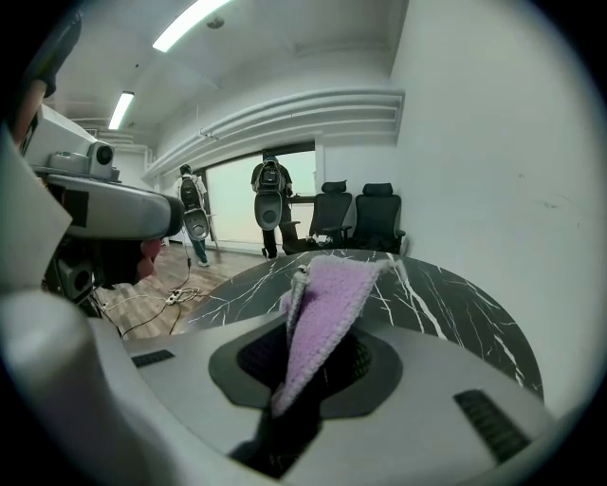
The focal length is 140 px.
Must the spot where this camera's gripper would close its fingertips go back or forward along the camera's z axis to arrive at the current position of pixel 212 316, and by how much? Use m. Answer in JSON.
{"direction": "forward", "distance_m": 0.160}

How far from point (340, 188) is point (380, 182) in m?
0.519

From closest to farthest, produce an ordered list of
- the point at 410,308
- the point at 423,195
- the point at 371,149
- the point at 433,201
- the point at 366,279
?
the point at 366,279
the point at 410,308
the point at 433,201
the point at 423,195
the point at 371,149

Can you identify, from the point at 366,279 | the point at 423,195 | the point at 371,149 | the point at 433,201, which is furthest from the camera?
the point at 371,149

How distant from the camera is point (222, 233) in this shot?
9.406 feet

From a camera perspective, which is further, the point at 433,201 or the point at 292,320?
the point at 433,201

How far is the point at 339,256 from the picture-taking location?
0.554m

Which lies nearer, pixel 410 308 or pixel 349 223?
pixel 410 308

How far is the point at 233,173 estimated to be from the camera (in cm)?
238.1

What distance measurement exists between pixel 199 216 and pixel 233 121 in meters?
1.325

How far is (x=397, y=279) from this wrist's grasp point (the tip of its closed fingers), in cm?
38.9

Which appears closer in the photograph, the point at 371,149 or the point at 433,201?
the point at 433,201

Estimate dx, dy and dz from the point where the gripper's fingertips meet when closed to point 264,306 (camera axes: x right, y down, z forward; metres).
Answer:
(-0.094, 0.098, 0.203)

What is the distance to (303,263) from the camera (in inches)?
20.33

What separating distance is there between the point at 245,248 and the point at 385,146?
8.990ft

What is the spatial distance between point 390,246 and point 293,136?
1839 millimetres

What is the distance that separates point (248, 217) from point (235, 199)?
44.2cm

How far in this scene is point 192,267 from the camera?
200.3 centimetres

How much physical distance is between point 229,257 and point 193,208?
105.5 cm

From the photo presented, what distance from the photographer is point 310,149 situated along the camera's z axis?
1905 millimetres

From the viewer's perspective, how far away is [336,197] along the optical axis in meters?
1.576

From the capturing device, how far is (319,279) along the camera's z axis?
8.8cm

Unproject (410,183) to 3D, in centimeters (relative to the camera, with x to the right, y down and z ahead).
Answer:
(99.5, -55.8, 116.7)

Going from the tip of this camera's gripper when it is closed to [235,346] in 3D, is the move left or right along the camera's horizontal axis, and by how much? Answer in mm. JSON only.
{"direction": "left", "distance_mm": 26}

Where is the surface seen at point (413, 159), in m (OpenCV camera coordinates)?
(0.964, -0.737, 1.024)

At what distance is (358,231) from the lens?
5.209ft

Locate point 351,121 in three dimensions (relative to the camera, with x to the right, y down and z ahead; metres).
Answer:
(0.546, -1.486, 1.449)
